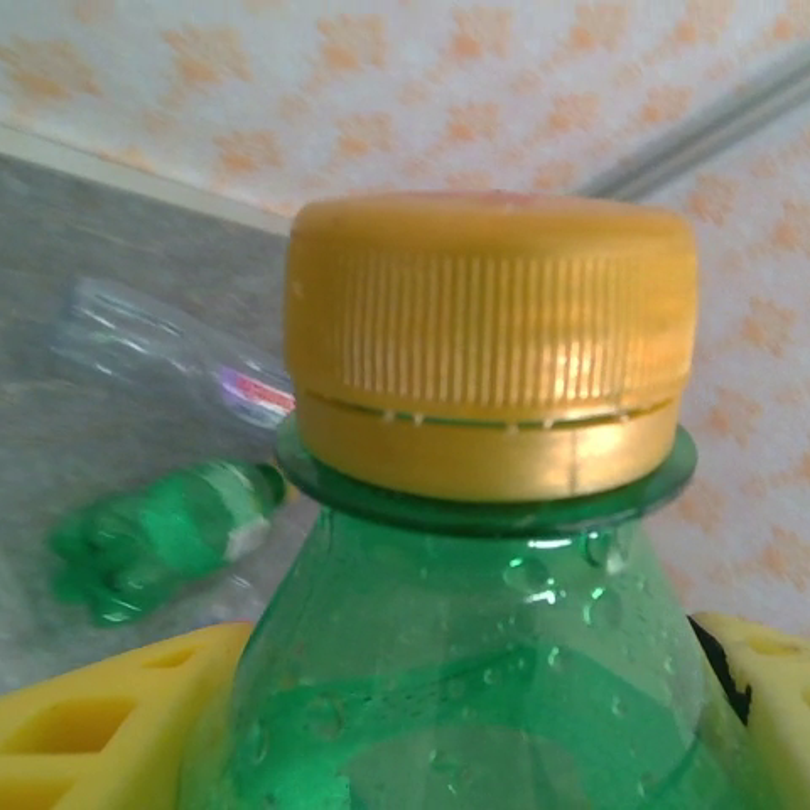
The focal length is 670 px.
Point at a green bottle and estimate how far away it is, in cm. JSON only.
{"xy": [132, 547], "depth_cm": 30.5}
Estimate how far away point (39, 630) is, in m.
0.321
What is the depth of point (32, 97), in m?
0.415
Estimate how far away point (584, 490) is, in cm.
6.7
